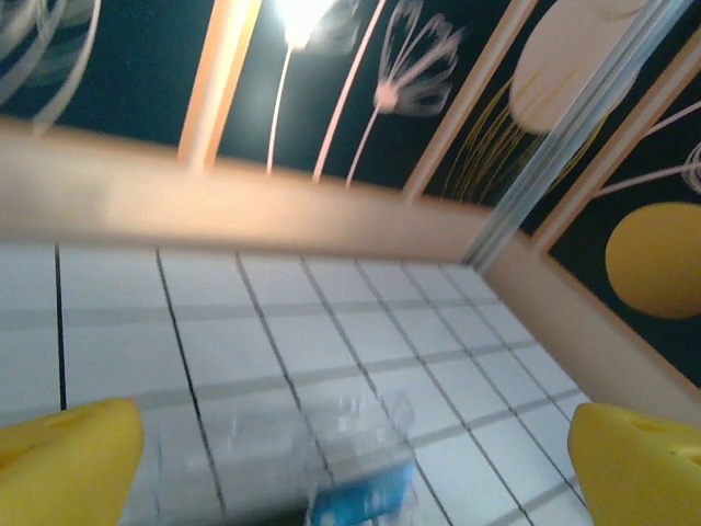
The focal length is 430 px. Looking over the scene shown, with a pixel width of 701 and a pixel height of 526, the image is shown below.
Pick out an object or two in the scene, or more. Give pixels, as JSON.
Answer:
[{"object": "clear box", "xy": [362, 438]}]

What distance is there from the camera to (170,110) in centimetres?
45.2

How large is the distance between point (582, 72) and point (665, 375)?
1.616ft

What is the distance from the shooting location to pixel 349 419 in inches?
17.65

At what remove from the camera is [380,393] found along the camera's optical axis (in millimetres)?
495

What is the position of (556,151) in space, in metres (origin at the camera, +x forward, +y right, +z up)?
(0.778, 0.377, 0.205)

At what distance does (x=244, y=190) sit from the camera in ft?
1.82

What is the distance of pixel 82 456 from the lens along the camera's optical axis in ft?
0.25

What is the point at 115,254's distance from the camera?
1.587ft

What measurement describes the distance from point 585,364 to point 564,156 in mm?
368

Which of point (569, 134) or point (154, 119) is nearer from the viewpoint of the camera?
point (154, 119)

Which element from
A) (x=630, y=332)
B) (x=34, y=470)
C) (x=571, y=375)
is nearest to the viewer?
(x=34, y=470)

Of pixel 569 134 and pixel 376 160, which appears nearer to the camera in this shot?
pixel 376 160

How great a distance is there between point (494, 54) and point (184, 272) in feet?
1.65

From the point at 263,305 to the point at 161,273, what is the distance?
12.1cm

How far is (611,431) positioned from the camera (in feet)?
0.26

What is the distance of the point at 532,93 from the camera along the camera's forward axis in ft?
2.23

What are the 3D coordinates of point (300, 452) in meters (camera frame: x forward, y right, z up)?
(0.395, -0.044, -0.171)
